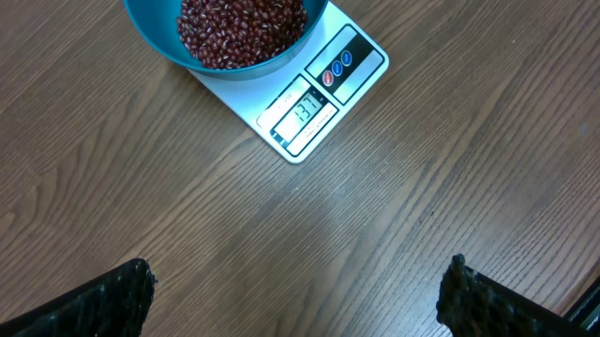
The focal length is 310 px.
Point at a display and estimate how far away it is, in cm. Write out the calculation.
Pixel: (309, 106)
Endpoints: (280, 136), (315, 98)
Span in pixels = √((315 − 280)² + (136 − 98)²) = 52 px
True span ≈ 5.3 cm
Depth = focal length × true span / span in pixels = 310 × 5.3 / 52 = 31.6 cm
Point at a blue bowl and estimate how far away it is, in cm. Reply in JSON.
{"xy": [153, 14], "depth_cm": 26.0}
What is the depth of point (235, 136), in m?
0.328
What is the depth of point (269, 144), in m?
0.327
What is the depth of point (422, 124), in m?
0.327
